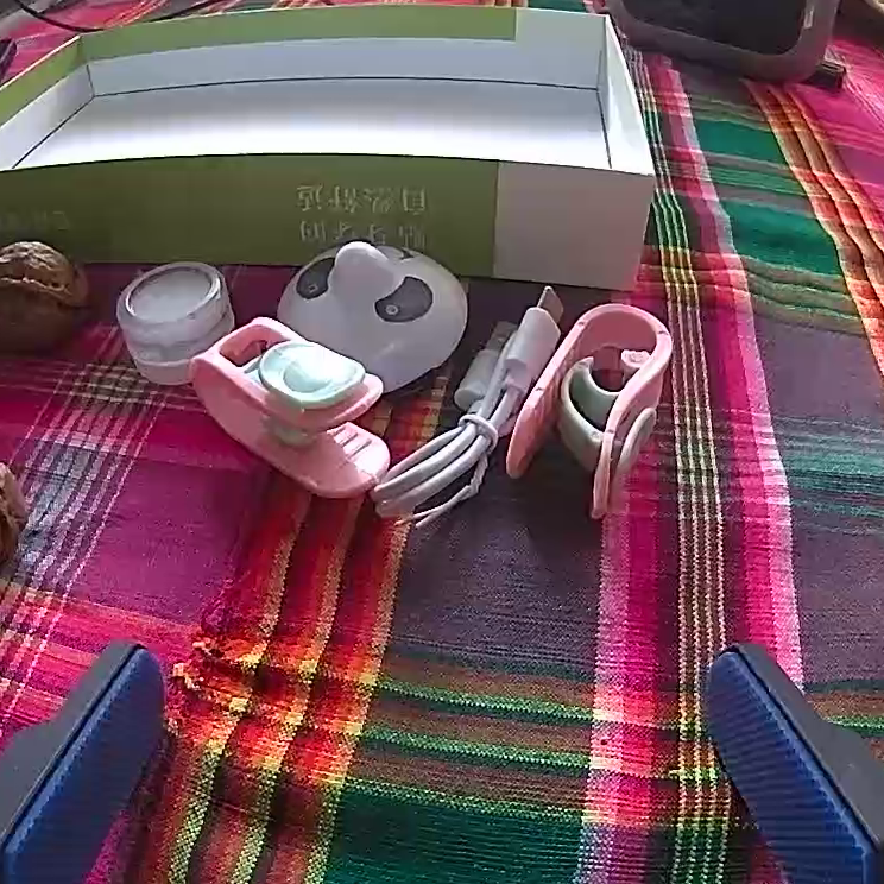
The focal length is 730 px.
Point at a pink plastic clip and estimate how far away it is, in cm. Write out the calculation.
Pixel: (601, 424)
Opposite edges: (540, 375), (651, 430)
Apparent size = sqrt((651 - 540)^2 + (430 - 375)^2) = 124 px
Real size ≈ 2.4 cm
Distance = focal length * real size / apparent size = 730 * 2.4 / 124 = 14.1 cm
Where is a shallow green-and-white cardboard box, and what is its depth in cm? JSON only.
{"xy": [469, 134], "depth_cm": 24.3}
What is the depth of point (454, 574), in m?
0.13
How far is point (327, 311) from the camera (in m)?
0.16
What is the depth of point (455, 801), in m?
0.10
